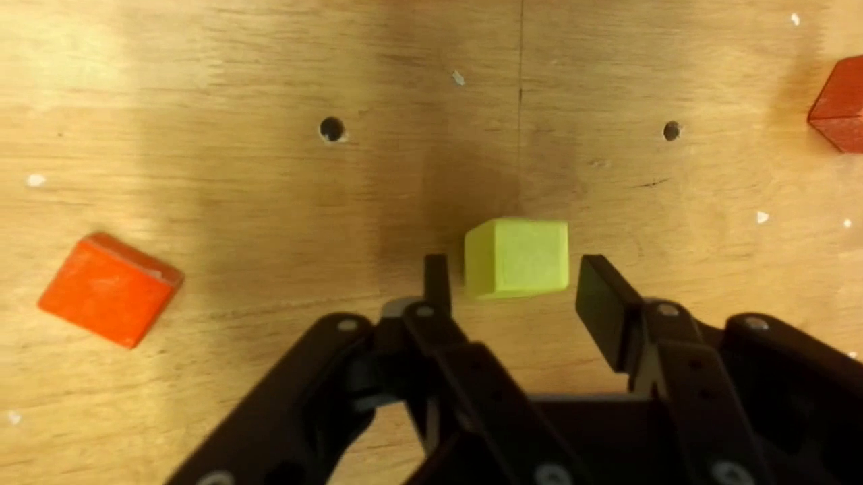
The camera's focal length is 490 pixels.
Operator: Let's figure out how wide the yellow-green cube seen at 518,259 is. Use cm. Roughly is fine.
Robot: approx. 3 centimeters
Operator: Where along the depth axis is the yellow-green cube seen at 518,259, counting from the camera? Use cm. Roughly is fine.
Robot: approx. 19 centimeters
